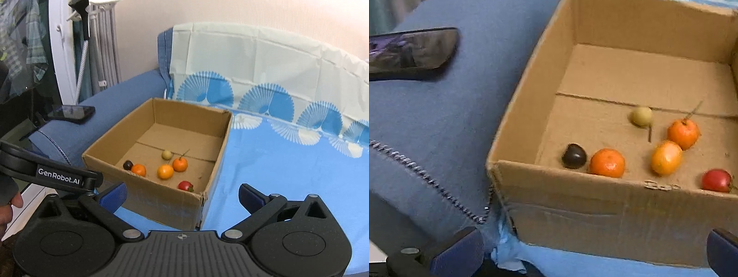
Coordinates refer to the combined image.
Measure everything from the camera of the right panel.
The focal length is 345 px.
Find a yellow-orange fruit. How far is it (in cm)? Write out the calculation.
Position in the image: (666, 158)
Edge pixels: (657, 175), (675, 143)
Size in pixels = √((675 - 657)² + (175 - 143)²) = 37 px
True size ≈ 4.2 cm
Distance = focal length · true size / size in pixels = 345 · 4.2 / 37 = 39.2 cm
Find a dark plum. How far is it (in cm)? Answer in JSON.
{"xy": [574, 156], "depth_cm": 37.8}
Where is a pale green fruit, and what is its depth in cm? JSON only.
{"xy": [640, 116], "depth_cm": 43.6}
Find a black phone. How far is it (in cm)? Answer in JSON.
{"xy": [395, 54], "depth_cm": 30.9}
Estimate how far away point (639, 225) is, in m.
0.301
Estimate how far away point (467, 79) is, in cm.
33.6
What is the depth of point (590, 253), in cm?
35.4
